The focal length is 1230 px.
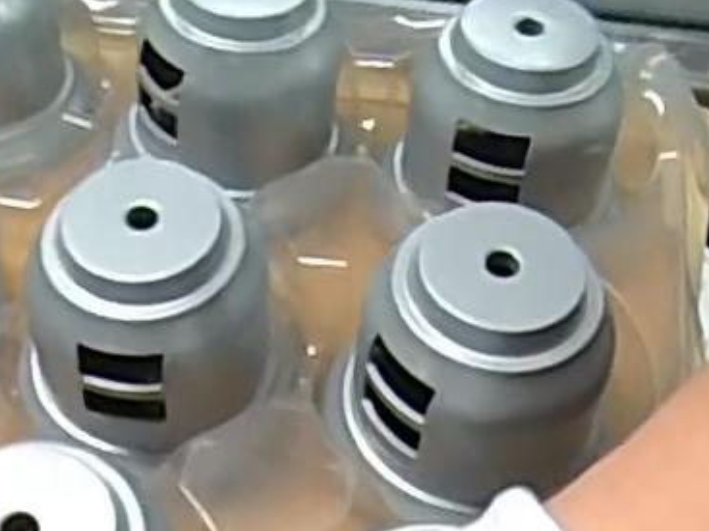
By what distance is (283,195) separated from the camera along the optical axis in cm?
44.3

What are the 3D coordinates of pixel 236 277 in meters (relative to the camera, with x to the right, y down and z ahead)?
(-0.035, 0.003, 0.360)

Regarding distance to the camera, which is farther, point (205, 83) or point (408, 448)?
point (205, 83)

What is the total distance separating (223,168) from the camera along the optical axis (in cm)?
46.2

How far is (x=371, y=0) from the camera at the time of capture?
70.3cm

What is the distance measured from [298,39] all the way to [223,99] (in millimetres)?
35

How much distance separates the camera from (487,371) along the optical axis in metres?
0.34

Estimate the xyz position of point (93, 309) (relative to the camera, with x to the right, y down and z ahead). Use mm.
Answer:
(-74, 12, 345)

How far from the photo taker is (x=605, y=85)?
0.42m

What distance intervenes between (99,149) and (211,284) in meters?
0.15

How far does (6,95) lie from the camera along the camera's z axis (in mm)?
478

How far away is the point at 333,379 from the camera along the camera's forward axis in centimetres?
39.5

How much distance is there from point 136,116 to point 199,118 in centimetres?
3.9

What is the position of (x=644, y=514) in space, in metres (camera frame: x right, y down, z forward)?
(0.055, 0.047, 0.240)

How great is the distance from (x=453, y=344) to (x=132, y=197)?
4.08 inches

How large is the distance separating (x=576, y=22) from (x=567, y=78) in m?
0.03

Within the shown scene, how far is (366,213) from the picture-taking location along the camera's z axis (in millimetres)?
442

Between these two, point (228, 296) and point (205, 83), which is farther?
point (205, 83)

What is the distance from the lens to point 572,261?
351mm

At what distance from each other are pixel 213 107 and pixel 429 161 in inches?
3.14
